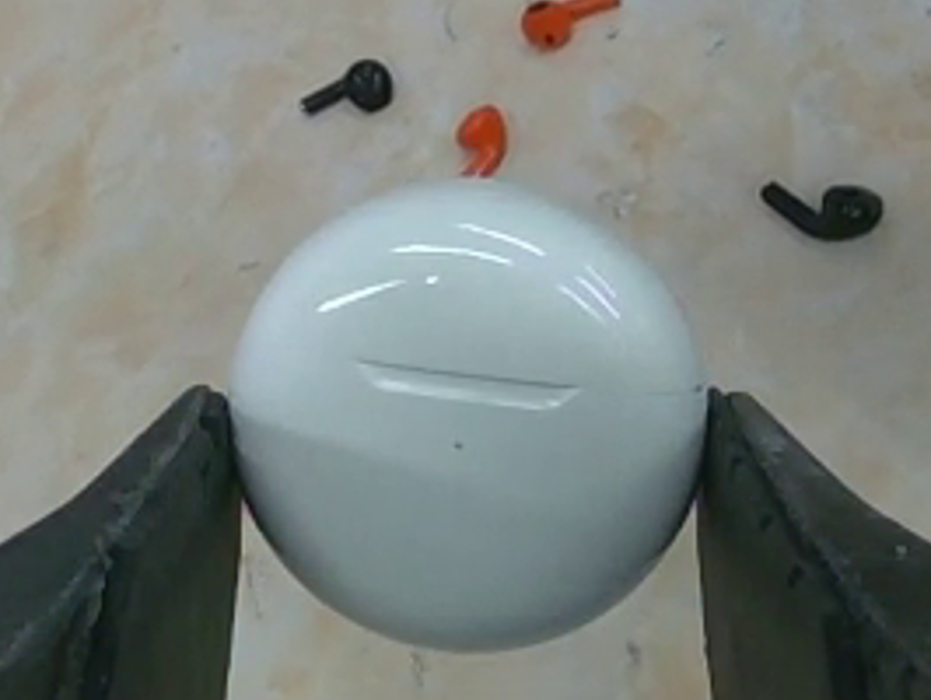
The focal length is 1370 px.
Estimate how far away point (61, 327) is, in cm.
43.9
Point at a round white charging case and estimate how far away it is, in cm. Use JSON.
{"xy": [460, 337], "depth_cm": 13.1}
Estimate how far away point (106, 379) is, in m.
0.42
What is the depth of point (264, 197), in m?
0.44
